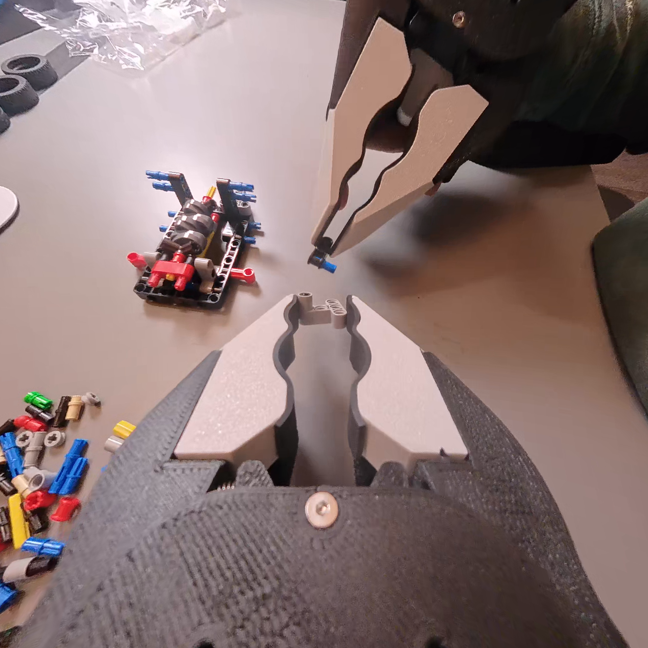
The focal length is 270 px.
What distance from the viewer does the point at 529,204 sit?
24.3 cm

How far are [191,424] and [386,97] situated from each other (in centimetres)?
16.0

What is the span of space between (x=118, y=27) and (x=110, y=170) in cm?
24.7

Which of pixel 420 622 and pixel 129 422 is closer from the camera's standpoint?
pixel 420 622

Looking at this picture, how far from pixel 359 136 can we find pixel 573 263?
20.1 cm

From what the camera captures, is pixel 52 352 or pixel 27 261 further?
pixel 27 261

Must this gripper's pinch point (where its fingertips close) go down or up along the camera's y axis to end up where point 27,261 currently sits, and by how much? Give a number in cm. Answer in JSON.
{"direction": "up", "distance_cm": 2.9}

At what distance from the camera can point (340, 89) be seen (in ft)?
0.426

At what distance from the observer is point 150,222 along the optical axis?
213 millimetres

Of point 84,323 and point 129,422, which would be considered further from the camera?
point 84,323

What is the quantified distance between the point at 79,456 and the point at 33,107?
0.355 meters

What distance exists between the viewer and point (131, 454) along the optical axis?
0.063m

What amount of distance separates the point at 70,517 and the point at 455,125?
0.261 metres

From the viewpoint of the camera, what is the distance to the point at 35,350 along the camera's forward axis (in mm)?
164

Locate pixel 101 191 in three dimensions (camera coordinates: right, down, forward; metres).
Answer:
(-0.185, -0.110, 0.225)

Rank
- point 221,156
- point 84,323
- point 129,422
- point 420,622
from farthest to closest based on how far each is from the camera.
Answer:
point 221,156, point 84,323, point 129,422, point 420,622

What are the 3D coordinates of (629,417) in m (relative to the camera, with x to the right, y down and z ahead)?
(0.183, 0.056, 0.163)

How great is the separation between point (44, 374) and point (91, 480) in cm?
7.1

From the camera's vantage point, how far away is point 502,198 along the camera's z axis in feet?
0.803

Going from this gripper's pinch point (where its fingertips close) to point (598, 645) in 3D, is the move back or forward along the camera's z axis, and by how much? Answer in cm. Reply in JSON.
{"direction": "back", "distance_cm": 11.4}

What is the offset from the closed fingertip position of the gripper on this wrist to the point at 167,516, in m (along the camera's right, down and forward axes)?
(-0.030, 0.051, -0.101)

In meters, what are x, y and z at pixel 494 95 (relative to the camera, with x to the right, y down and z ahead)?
(0.080, -0.108, 0.128)

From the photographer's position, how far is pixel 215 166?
247 millimetres

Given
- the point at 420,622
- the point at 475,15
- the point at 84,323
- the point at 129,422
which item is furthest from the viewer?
the point at 84,323

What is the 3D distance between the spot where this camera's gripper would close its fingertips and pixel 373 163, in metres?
0.180

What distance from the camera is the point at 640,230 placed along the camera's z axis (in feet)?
0.620

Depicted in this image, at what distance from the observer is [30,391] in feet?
0.503
